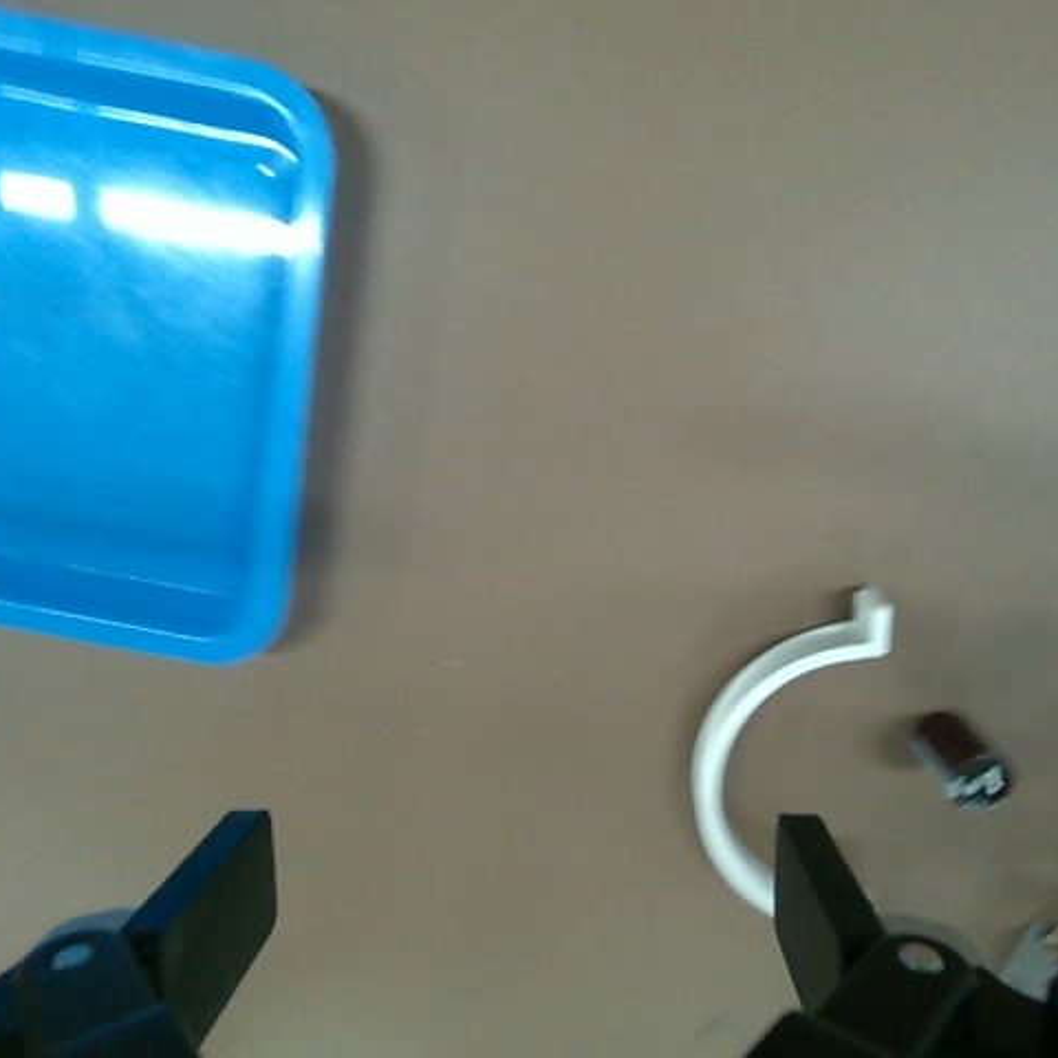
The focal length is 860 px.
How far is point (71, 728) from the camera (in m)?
0.445
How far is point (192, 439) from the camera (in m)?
0.405
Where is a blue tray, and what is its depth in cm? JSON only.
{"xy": [98, 208], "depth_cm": 38.0}
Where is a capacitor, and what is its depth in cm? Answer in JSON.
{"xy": [975, 776], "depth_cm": 38.9}
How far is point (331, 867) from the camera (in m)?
0.461
